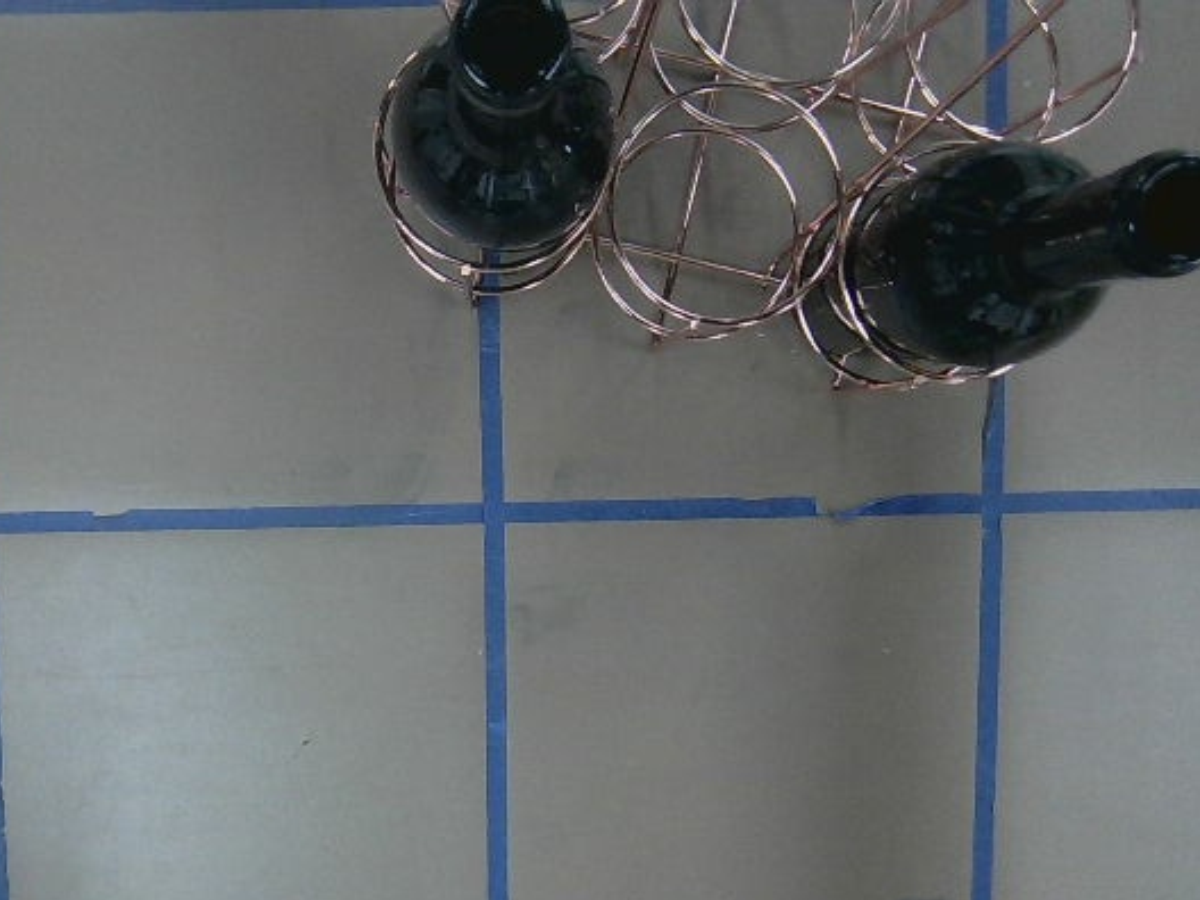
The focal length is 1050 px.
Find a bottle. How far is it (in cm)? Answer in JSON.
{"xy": [505, 107], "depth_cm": 24.3}
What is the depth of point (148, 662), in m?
0.503
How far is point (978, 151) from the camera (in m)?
0.330
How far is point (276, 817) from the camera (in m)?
0.509
